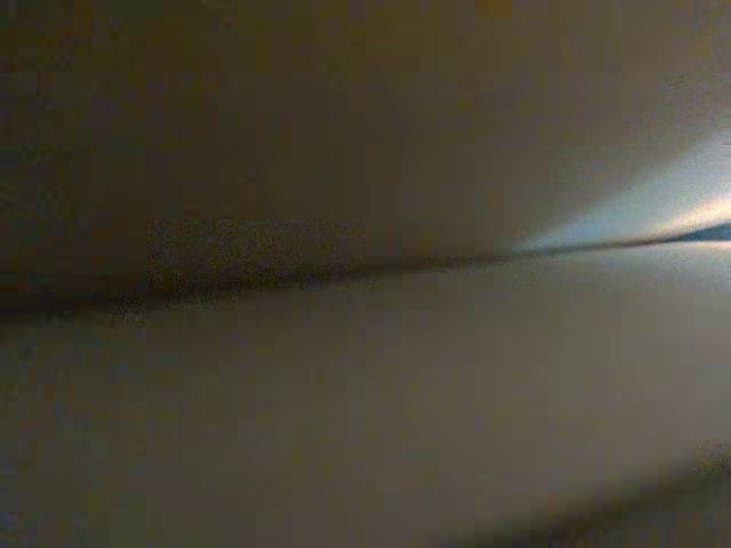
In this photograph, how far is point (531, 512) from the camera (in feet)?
0.15

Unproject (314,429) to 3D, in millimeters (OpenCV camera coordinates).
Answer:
(-5, 18, 50)

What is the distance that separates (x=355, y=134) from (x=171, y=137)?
0.02 meters

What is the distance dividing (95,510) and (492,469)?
0.138ft

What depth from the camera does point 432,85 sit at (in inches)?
1.51

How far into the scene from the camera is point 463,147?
44mm

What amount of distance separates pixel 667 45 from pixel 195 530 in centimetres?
6.2

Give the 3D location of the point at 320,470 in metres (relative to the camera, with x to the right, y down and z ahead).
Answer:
(-0.004, 0.021, 0.047)

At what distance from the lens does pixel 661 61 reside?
4.1 cm

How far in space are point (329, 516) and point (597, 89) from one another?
0.157ft

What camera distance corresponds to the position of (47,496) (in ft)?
0.16

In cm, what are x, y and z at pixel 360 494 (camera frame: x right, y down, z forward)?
(0.0, 2.2, 4.5)

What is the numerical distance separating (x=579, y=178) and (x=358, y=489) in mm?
41

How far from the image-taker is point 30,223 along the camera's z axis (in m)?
0.06

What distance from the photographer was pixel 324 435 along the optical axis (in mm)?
50

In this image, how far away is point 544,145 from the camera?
1.81 inches

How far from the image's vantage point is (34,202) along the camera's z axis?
54 mm

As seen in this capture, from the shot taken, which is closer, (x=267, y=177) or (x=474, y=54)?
(x=474, y=54)
